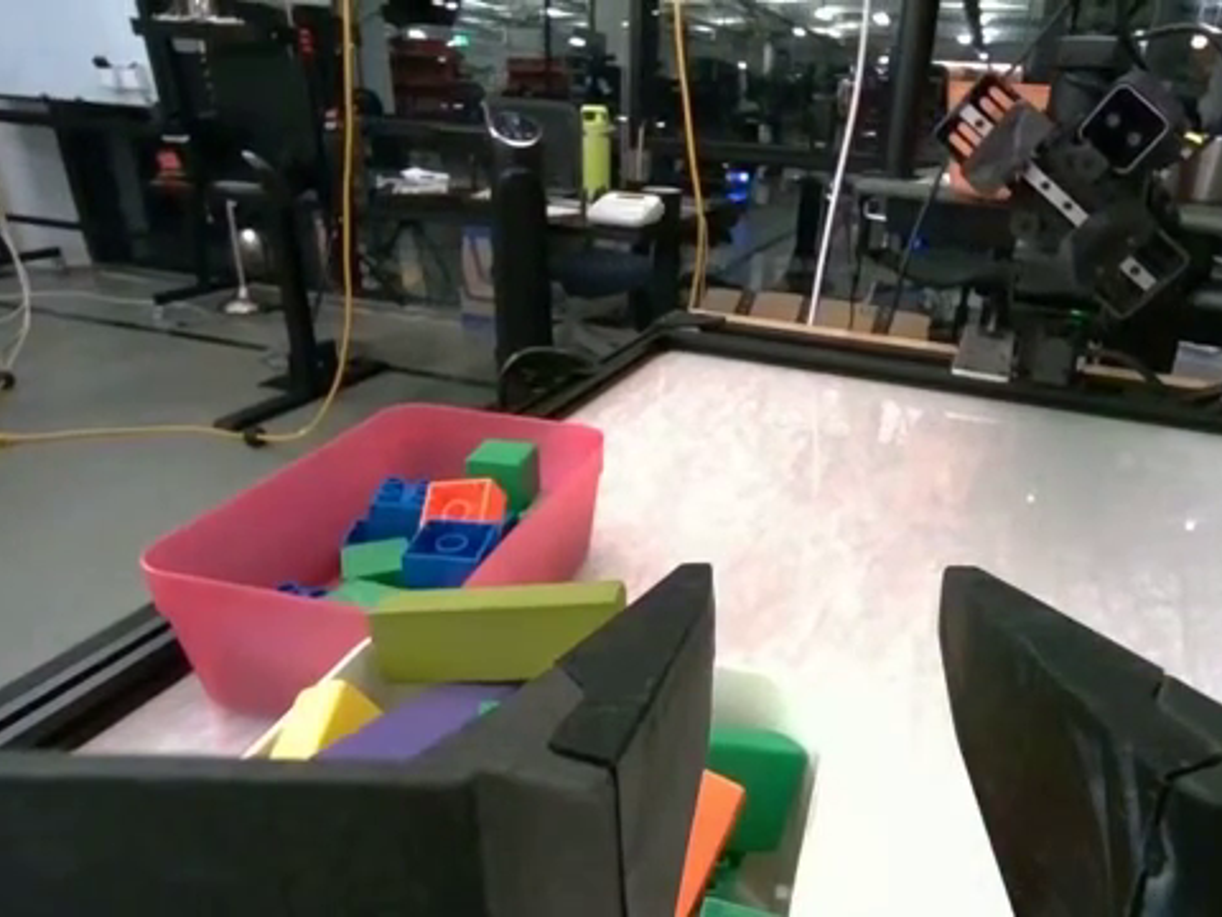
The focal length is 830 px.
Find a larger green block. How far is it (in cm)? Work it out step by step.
Pixel: (757, 755)
Edge pixels: (750, 853), (758, 728)
Size in the image = sqrt((758 - 750)**2 + (853 - 728)**2) = 125 px
Real size ~ 3.4 cm
Distance = focal length * real size / size in the image = 830 * 3.4 / 125 = 22.6 cm
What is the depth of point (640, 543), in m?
0.443
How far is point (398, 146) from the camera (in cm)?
240.6
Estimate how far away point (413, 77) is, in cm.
278.5
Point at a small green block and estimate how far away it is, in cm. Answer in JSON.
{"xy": [372, 561], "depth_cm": 36.2}
